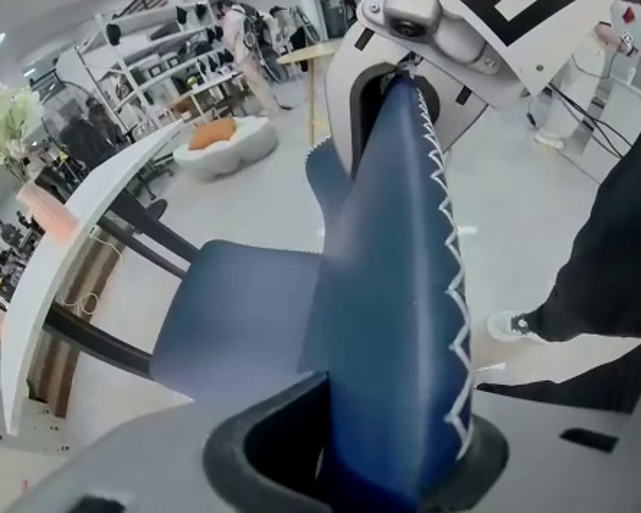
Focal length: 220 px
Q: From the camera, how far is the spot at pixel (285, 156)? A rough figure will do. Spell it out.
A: One hundred seventy-two centimetres.
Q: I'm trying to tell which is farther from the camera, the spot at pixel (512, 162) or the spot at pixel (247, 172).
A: The spot at pixel (247, 172).
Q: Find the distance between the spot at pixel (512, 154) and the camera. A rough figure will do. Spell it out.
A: One hundred thirteen centimetres.
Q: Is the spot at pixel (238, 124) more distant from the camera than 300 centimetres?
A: No.
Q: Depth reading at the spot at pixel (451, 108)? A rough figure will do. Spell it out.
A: Eleven centimetres.
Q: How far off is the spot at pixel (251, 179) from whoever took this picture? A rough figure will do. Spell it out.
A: One hundred sixty-five centimetres.
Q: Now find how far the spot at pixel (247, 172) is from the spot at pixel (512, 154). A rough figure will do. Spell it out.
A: Two hundred six centimetres.
